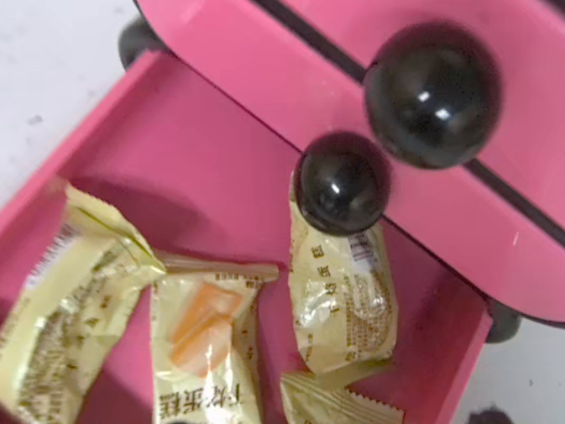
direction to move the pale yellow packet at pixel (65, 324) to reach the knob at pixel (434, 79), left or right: right
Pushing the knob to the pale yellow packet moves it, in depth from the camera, farther
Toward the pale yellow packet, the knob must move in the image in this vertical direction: down.
